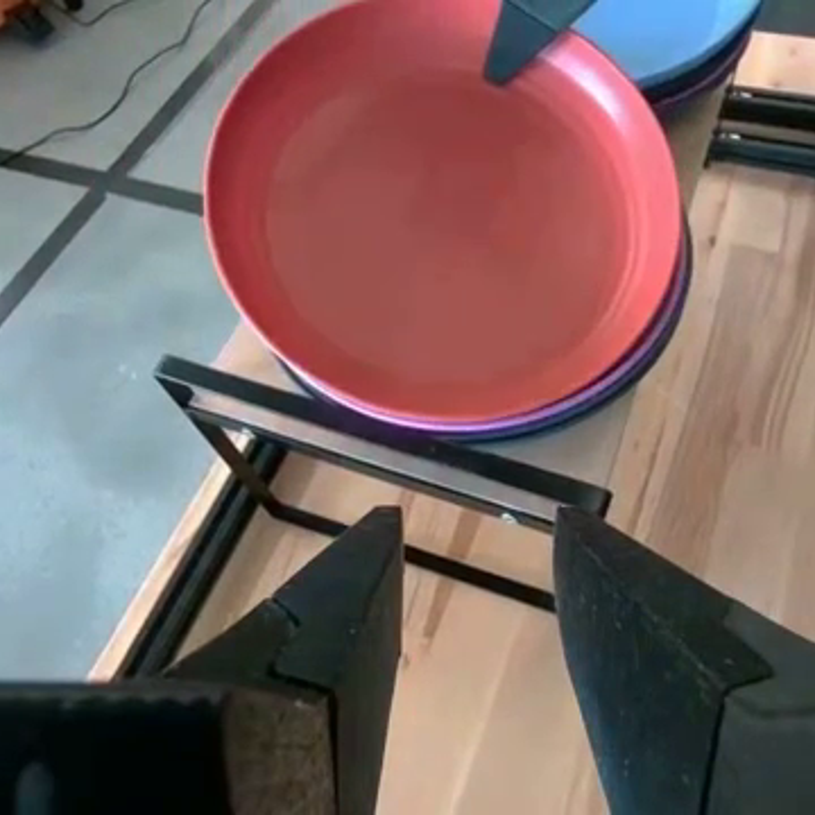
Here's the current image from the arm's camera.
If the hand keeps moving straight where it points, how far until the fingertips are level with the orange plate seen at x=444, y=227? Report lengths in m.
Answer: 0.257 meters.
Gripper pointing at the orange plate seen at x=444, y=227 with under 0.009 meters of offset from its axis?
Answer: No.
